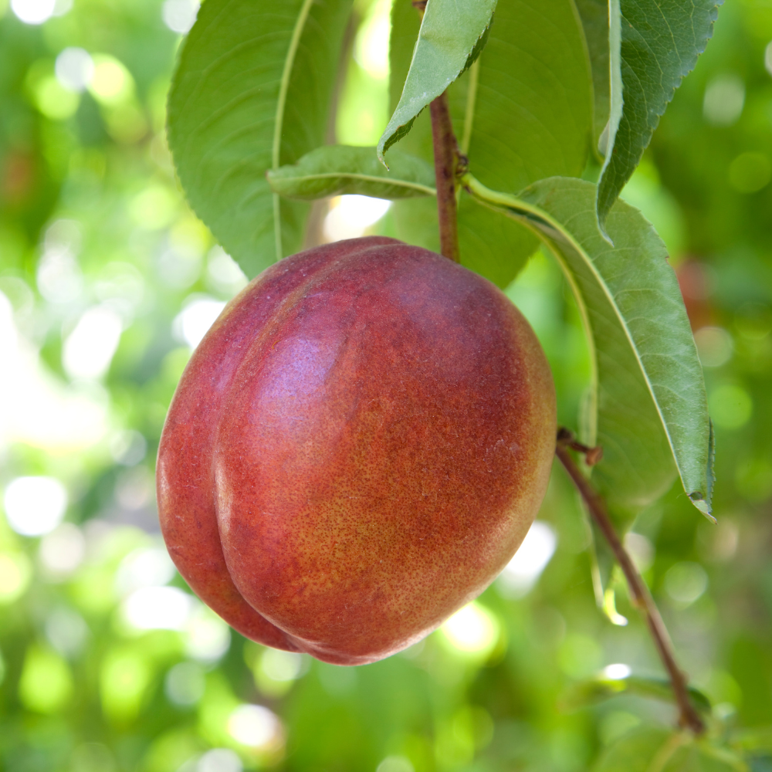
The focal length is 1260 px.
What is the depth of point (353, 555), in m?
0.186
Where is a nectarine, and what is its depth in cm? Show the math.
Location: (355, 450)
Edge pixels: (244, 632), (466, 271)
Span in pixels = √((466 − 244)² + (632 − 271)²) = 424 px
Real span ≈ 6.4 cm
Distance from the camera = focal length × real span / span in pixels = 1260 × 6.4 / 424 = 19.0 cm
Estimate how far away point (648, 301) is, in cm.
19.5
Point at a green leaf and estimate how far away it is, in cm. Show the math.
Location: (627, 342)
Edge pixels: (569, 180), (705, 513)
Span in pixels = √((705 − 569)² + (513 − 180)²) = 360 px
Real span ≈ 5.8 cm
Distance from the camera = focal length × real span / span in pixels = 1260 × 5.8 / 360 = 20.3 cm
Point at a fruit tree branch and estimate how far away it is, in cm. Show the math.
Location: (634, 581)
Edge pixels: (560, 431), (703, 732)
Span in pixels = √((703 − 560)² + (732 − 431)²) = 333 px
Real span ≈ 6.8 cm
Distance from the camera = focal length × real span / span in pixels = 1260 × 6.8 / 333 = 25.7 cm
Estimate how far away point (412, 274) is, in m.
0.199
